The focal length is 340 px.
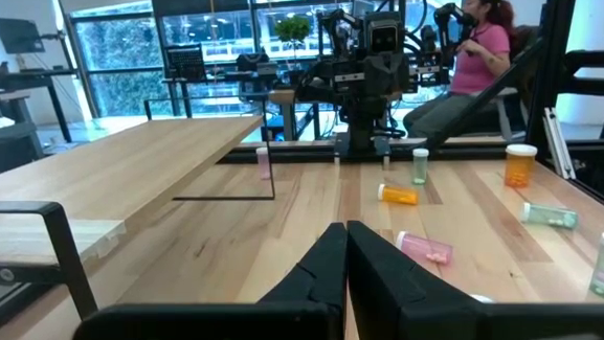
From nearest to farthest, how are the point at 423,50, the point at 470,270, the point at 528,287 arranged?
the point at 528,287, the point at 470,270, the point at 423,50

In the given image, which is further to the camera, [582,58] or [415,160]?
[582,58]

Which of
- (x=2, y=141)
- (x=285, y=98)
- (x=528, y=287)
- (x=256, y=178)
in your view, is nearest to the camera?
(x=528, y=287)

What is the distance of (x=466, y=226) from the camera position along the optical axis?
0.463 meters

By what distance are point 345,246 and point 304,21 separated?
2.210m

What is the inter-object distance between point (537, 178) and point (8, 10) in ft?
16.145

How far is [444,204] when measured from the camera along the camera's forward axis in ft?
1.750

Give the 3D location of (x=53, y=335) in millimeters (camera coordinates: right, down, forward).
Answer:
(-241, 161, 329)

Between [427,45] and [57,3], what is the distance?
5212 mm

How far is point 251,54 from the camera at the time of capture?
387.1 centimetres

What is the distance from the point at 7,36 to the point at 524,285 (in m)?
4.479

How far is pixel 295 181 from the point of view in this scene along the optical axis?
0.666 metres

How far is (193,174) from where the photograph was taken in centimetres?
31.4

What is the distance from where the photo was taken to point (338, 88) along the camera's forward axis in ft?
1.911

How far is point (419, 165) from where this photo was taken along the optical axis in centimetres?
61.3

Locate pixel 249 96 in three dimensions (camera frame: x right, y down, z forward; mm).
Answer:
(-609, -856, 4009)

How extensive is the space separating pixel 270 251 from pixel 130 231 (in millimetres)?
238

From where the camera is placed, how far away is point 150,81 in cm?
442.0

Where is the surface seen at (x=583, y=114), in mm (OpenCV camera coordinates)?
(2827, -558, 3295)

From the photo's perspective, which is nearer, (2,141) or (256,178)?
(256,178)

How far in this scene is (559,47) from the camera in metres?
0.621

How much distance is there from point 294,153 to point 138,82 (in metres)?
4.339

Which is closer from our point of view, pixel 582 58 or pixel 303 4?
pixel 582 58
